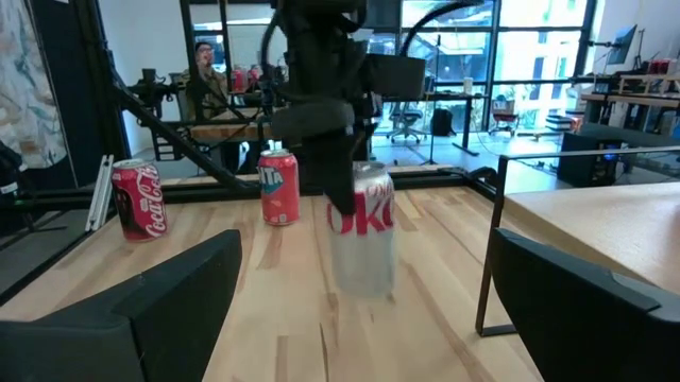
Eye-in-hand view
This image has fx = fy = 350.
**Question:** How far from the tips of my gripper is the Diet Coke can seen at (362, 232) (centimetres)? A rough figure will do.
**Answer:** 20 centimeters

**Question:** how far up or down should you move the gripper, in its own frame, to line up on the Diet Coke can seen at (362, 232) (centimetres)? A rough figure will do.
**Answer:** down by 9 centimeters

